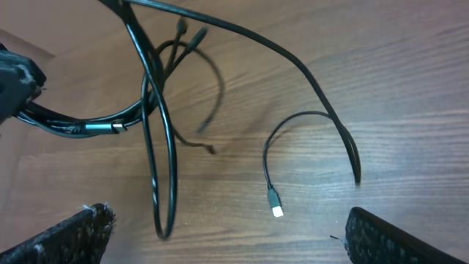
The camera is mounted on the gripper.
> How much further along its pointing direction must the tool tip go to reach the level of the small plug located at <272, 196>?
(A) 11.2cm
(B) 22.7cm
B
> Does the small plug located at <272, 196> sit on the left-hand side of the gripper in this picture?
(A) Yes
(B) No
B
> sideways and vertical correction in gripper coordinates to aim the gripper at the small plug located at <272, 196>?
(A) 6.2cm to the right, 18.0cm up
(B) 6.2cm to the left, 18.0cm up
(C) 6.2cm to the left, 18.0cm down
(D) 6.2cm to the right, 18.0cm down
D
